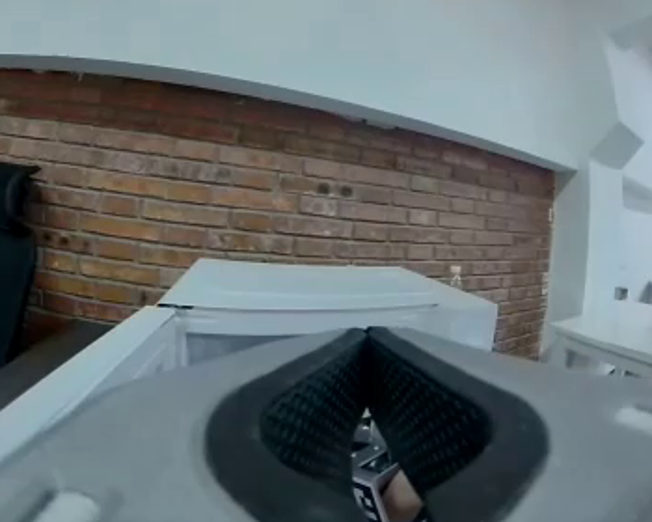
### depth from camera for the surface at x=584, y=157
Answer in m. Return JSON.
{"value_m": 0.913}

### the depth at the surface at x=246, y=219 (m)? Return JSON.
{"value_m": 0.784}

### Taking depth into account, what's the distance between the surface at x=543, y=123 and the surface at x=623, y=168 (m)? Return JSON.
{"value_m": 0.728}

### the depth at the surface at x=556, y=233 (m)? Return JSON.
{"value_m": 1.113}

